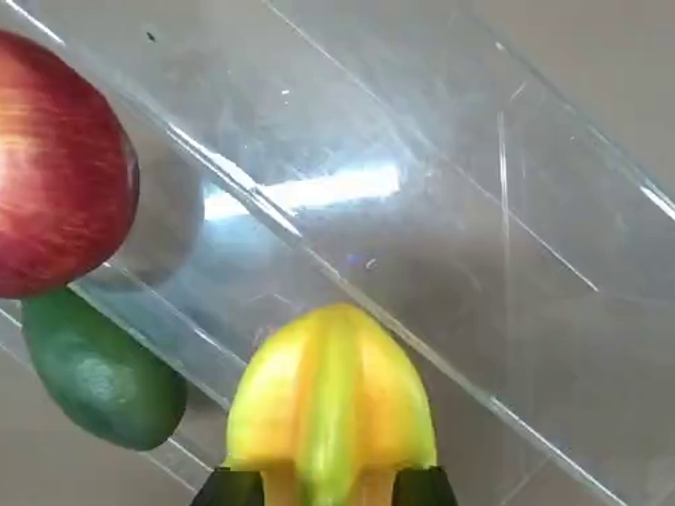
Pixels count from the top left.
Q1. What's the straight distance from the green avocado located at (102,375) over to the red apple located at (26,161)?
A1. approx. 114 mm

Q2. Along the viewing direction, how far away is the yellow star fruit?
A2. approx. 148 mm

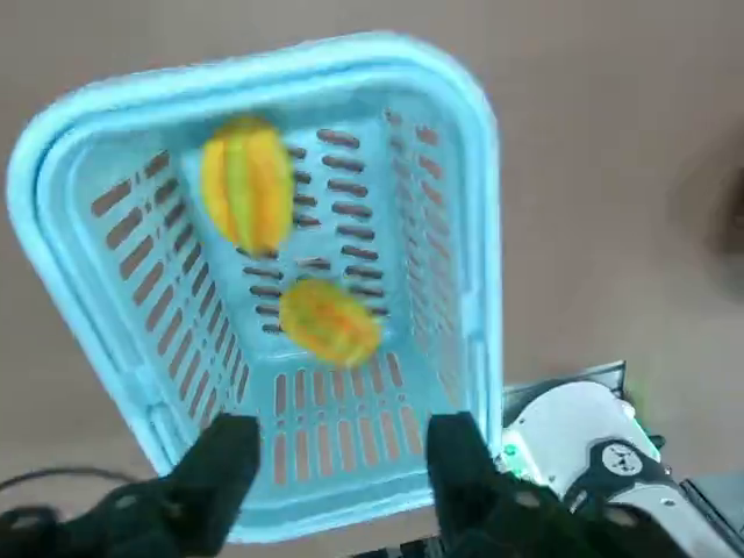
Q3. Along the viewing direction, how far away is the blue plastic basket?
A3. approx. 227 mm

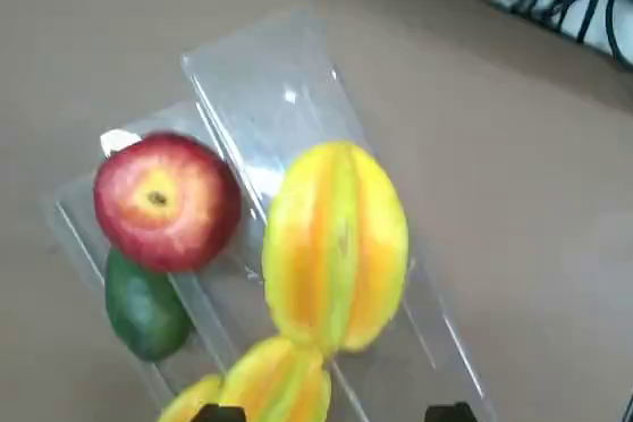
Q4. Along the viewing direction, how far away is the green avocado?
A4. approx. 312 mm

